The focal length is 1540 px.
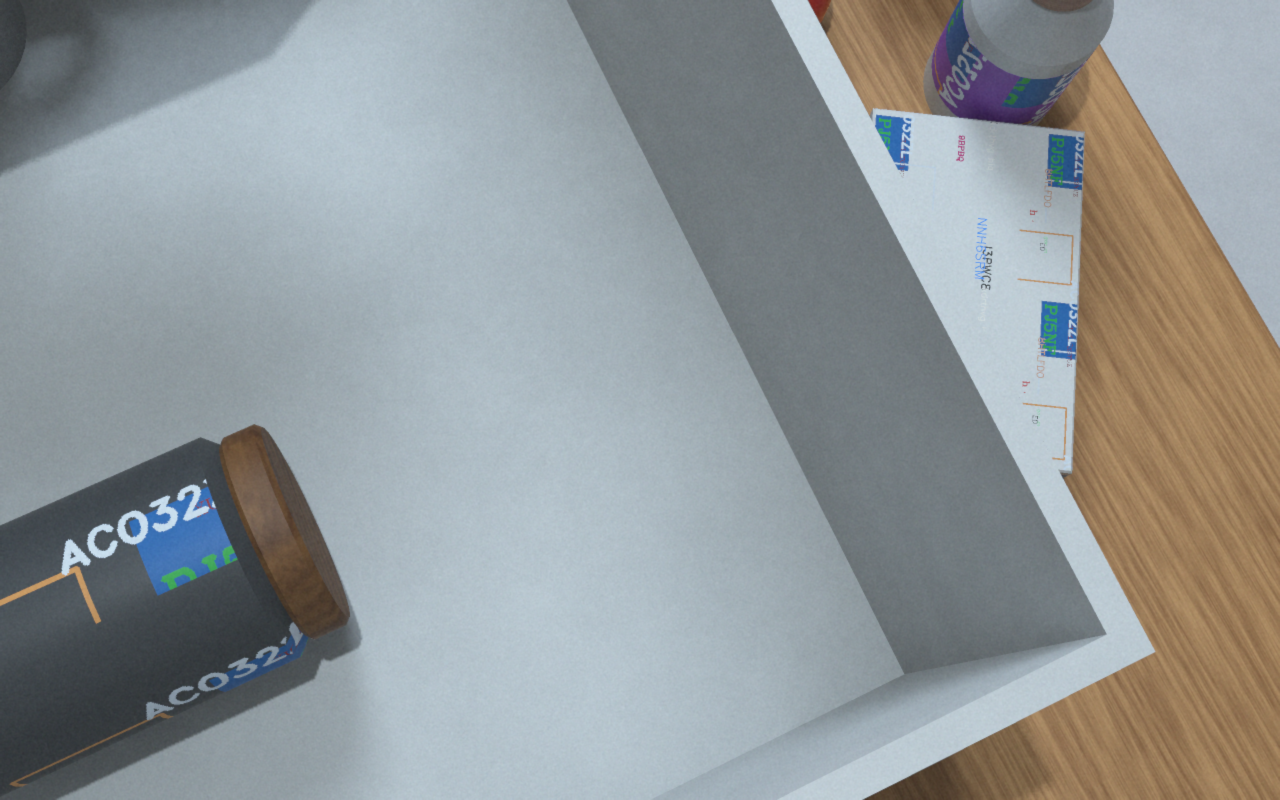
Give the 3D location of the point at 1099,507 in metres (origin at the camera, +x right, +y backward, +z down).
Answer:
(0.174, -0.583, 0.041)

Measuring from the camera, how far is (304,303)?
583mm

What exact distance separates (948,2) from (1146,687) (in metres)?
0.28

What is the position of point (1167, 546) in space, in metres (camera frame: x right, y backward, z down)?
(0.199, -0.581, 0.055)

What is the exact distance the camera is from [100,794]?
1.776 feet

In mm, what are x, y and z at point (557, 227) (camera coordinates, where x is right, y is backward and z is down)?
(-32, -594, -66)

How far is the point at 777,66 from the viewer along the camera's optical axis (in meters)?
0.40

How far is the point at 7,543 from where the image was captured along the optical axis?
48.9 centimetres

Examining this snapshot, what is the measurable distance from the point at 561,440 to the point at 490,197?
0.326 ft

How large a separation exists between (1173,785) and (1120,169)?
23.8cm

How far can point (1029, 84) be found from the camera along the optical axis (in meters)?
0.56

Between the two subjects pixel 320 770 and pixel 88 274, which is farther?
pixel 88 274

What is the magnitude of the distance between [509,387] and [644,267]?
70 mm

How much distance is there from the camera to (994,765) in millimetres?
560

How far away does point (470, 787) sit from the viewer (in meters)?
0.55

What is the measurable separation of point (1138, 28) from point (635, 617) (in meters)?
1.04

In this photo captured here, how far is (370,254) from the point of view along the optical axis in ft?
1.93

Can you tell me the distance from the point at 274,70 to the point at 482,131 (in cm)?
8.5

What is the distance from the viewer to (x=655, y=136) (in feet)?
1.87
